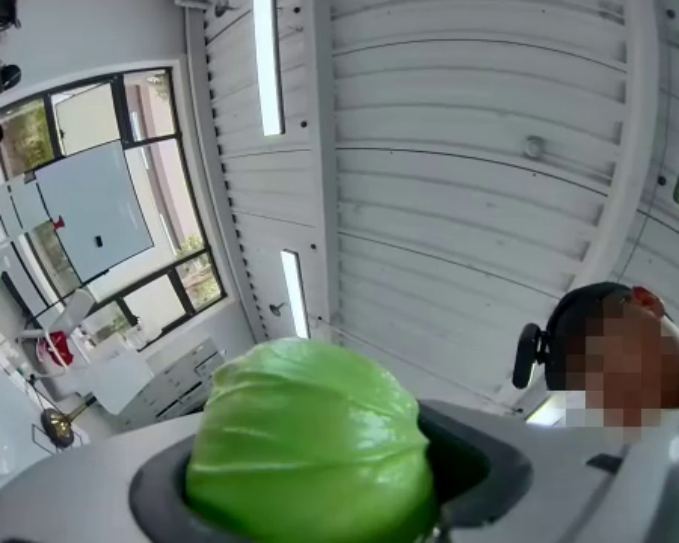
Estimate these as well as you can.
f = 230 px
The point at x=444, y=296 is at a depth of 1.78m.
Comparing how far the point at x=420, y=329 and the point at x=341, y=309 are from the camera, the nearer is the point at x=420, y=329.
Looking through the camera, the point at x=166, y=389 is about 2.37m away.
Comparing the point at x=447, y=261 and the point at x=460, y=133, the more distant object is the point at x=447, y=261.
